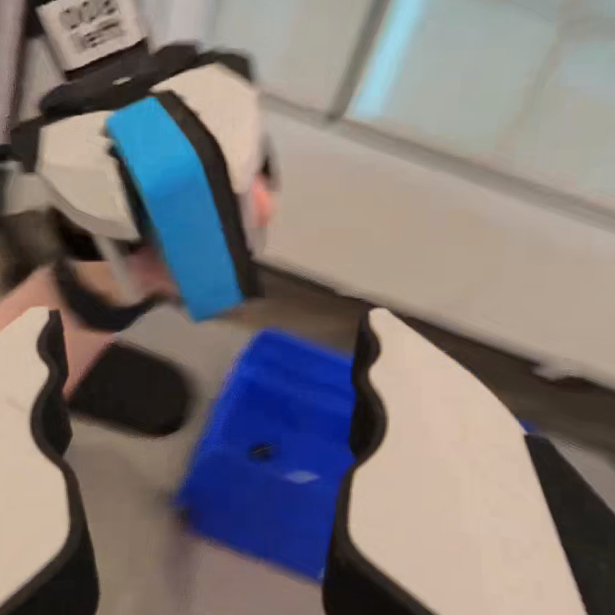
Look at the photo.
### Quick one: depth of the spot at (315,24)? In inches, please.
108.2 in

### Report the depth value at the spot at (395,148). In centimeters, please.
293.6 cm

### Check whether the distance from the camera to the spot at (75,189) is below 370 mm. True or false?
true

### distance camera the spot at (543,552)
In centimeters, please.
7.6 cm

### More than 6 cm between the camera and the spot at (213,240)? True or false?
true

